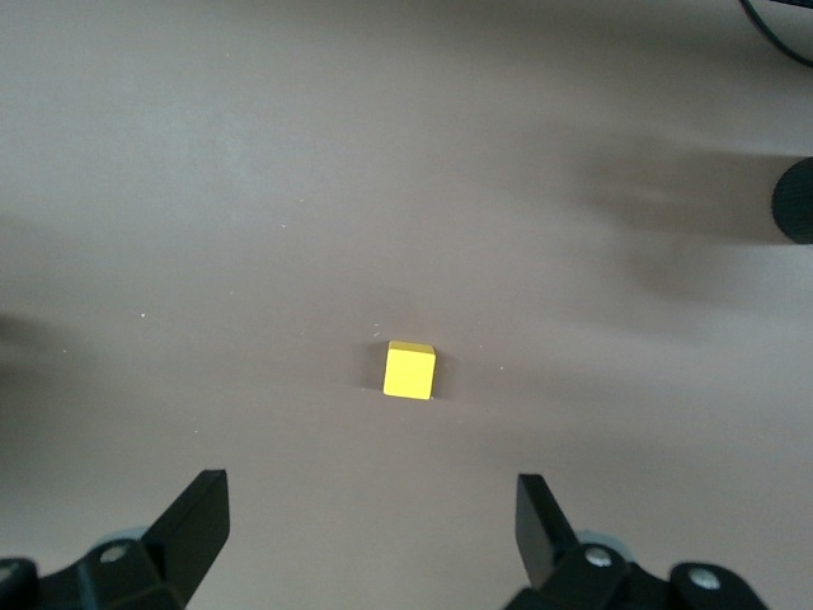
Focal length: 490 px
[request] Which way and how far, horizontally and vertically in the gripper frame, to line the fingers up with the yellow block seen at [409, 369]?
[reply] right: 1.4 cm / down: 4.6 cm
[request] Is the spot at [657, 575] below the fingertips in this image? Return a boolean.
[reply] true
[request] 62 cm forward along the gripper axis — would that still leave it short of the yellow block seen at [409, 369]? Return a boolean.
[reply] false
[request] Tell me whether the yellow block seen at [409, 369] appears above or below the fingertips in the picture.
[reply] above
